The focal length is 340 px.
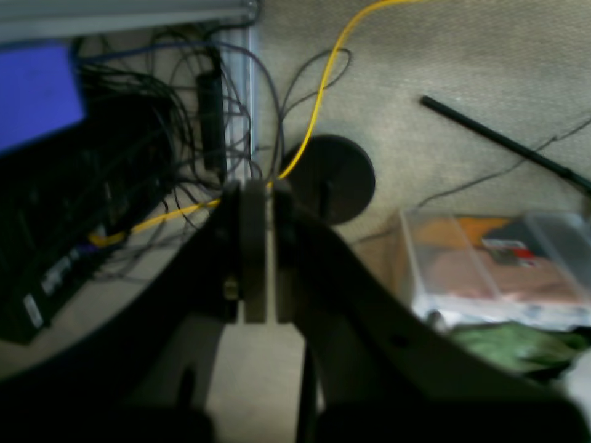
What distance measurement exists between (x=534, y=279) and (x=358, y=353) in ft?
2.211

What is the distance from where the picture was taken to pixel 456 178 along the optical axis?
74.3 centimetres

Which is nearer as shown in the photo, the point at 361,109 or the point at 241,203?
the point at 241,203

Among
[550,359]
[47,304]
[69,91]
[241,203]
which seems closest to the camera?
[241,203]

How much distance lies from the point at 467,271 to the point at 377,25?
1.510 feet

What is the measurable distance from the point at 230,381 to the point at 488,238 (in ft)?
3.455

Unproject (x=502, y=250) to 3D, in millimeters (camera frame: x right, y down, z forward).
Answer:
(387, 54, 672)

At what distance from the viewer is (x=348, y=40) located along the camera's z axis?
61.9cm

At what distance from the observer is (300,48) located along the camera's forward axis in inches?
24.81

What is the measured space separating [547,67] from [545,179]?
0.729 feet

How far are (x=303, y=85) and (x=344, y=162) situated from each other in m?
0.178

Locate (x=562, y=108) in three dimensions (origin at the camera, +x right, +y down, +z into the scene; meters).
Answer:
(0.482, -0.205, 0.652)

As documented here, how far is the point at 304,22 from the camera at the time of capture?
60.7 centimetres

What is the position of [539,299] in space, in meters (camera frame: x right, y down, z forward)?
(0.383, 0.124, 0.566)

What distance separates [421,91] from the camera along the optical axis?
2.152 ft

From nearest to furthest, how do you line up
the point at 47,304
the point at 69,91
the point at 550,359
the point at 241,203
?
the point at 241,203 → the point at 69,91 → the point at 47,304 → the point at 550,359

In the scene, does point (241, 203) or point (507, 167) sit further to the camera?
point (507, 167)

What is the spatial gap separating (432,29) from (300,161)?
1.078 ft

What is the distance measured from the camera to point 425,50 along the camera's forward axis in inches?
24.34

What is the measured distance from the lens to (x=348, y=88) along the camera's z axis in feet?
2.179

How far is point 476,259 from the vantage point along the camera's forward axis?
64.9cm

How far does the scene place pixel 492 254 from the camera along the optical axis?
66.3cm
